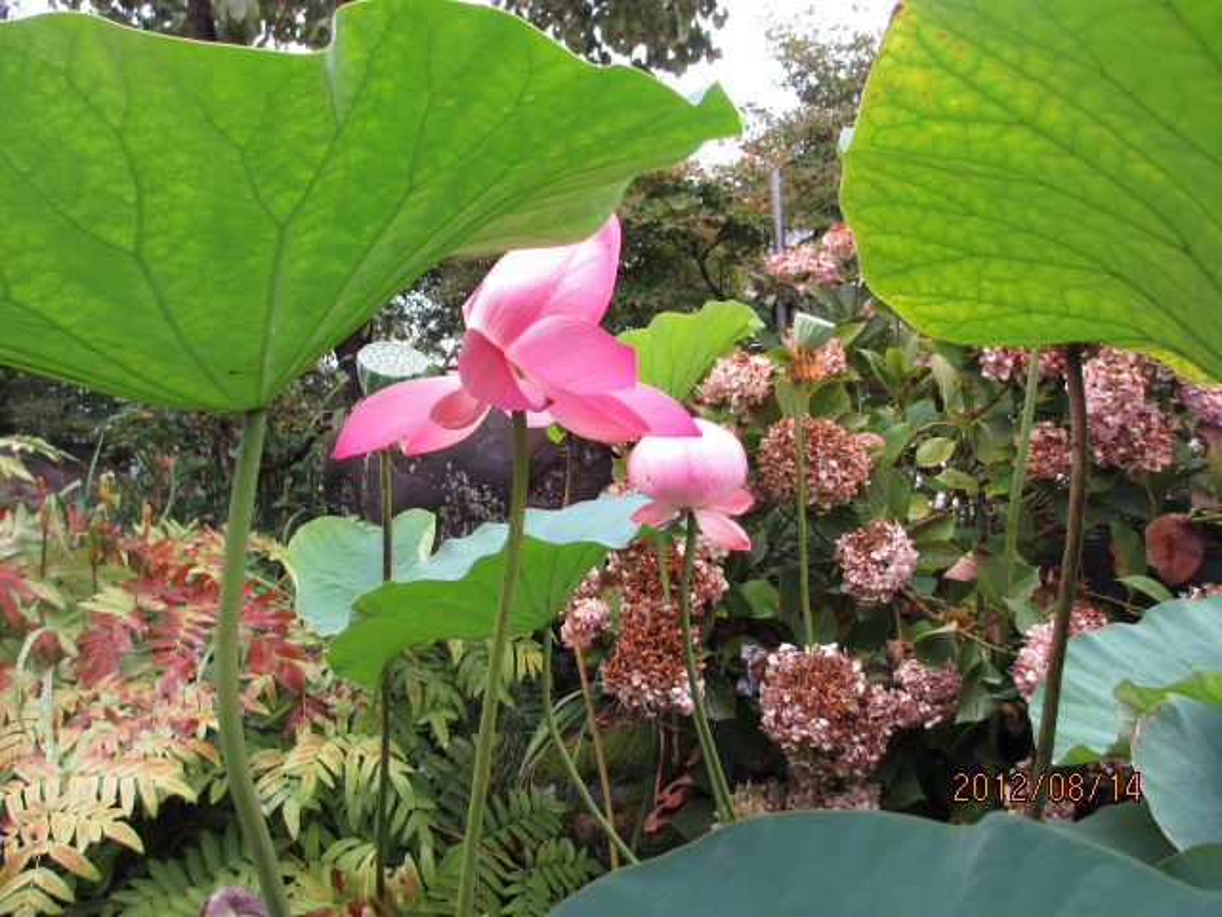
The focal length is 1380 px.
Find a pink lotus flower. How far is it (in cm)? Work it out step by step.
Location: (529, 362)
Edge pixels: (331, 453), (610, 335)
Size in the image = sqrt((610 - 331)**2 + (453 - 335)**2) = 303 px
True size ~ 18.3 cm
Distance = focal length * true size / size in the image = 1380 * 18.3 / 303 = 83.3 cm
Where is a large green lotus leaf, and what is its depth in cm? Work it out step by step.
Location: (478, 583)
Edge pixels: (329, 656), (642, 503)
Size in the image = sqrt((642 - 329)**2 + (656 - 503)**2) = 348 px
True size ~ 27.3 cm
Distance = focal length * true size / size in the image = 1380 * 27.3 / 348 = 108.3 cm
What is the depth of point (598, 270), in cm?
84.3
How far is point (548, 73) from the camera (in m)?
0.70
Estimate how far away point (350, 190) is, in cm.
71.2
